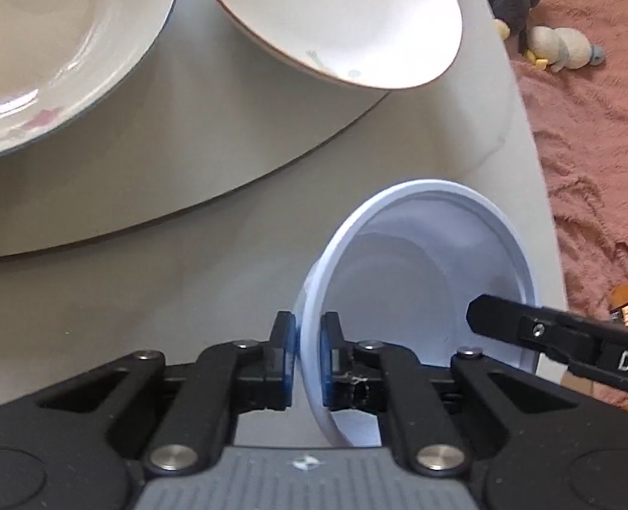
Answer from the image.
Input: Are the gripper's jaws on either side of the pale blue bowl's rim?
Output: Yes, the jaws are on either side of the bowl's rim.
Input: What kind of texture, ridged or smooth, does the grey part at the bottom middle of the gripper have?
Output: Ridged
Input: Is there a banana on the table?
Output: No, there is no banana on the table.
Input: Camera-to-spot at pixel (207,447) range?
Output: 6.6 centimeters
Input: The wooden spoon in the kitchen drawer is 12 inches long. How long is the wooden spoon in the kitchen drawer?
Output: The wooden spoon is 12 inches long.
